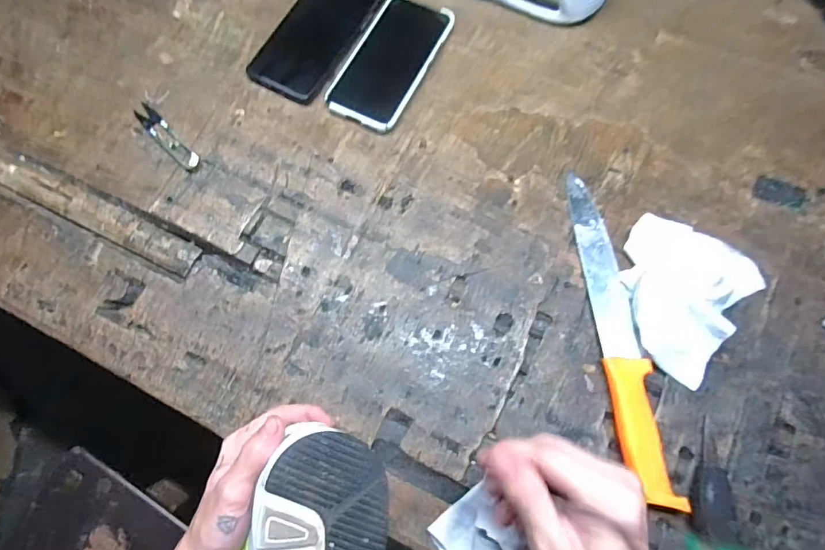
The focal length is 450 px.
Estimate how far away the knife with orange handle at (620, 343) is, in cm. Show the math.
Edge pixels: (571, 173), (663, 509)
Actual size: about 29.4 cm
Size in the image = sqrt((663 - 571)^2 + (509 - 173)^2) = 348 px
Distance = focal length * actual size / size in the image = 450 * 29.4 / 348 = 38.0 cm
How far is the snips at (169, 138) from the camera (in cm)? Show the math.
Edge pixels: (136, 110), (195, 171)
Actual size: about 8.5 cm
Size in the image = sqrt((195 - 136)^2 + (171 - 110)^2) = 85 px
Distance = focal length * actual size / size in the image = 450 * 8.5 / 85 = 45.0 cm
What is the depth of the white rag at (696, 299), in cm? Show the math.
Edge pixels: (625, 254), (735, 327)
Actual size: about 11.3 cm
Size in the image = sqrt((735 - 625)^2 + (327 - 254)^2) = 132 px
Distance = focal length * actual size / size in the image = 450 * 11.3 / 132 = 38.5 cm
